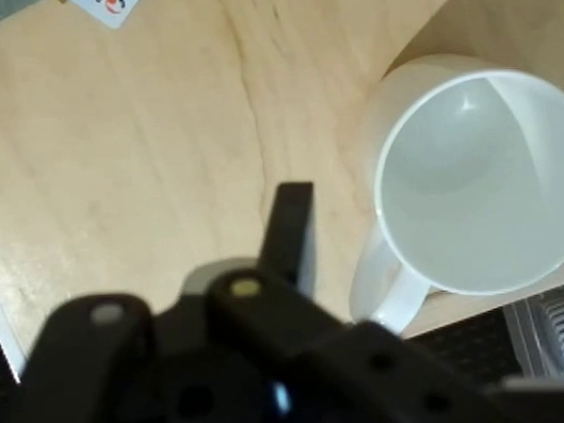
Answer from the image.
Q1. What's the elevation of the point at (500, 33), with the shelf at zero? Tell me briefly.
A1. It's 0.0 cm up.

